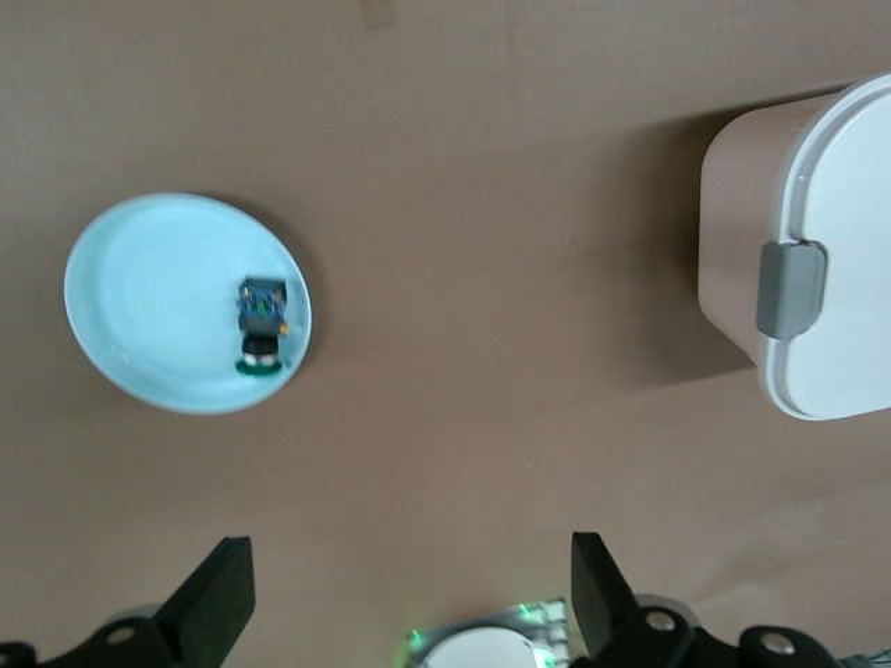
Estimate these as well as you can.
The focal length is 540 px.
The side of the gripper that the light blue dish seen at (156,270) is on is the left.
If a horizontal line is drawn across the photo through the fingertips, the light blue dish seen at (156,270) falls above it.
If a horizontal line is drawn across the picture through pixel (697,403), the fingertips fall below it.
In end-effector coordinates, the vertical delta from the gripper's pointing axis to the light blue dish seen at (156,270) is 9 cm up.
